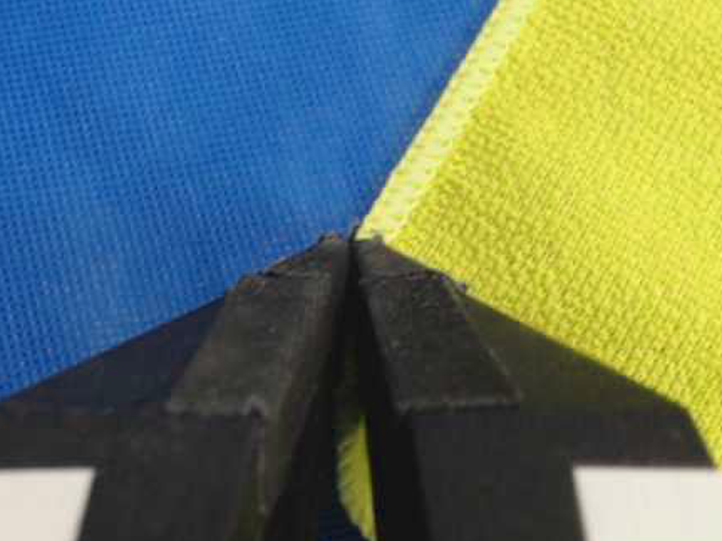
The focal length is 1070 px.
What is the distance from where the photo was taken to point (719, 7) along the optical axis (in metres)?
0.171

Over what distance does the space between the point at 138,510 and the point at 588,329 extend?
0.104 m

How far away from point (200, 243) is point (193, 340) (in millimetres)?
42

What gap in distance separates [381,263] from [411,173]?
30mm

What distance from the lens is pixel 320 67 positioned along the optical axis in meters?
0.147

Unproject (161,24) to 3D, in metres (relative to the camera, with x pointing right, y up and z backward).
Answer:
(-0.028, 0.034, -0.147)

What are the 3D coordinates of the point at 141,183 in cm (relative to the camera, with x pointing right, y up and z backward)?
(-2.9, 1.2, -14.2)

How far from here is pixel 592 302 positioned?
0.162 m

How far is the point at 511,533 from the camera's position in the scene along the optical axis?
6.9cm

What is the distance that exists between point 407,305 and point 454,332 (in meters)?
0.013

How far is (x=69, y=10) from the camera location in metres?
0.147

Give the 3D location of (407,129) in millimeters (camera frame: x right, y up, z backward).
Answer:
(7, 22, -165)

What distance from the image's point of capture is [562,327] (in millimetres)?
162

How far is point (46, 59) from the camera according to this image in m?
0.145

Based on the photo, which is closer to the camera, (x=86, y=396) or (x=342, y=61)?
(x=86, y=396)

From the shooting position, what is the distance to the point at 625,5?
0.172 meters

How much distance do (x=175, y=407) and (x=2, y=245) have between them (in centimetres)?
6.8

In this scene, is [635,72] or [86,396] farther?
[635,72]

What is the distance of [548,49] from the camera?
0.170 metres
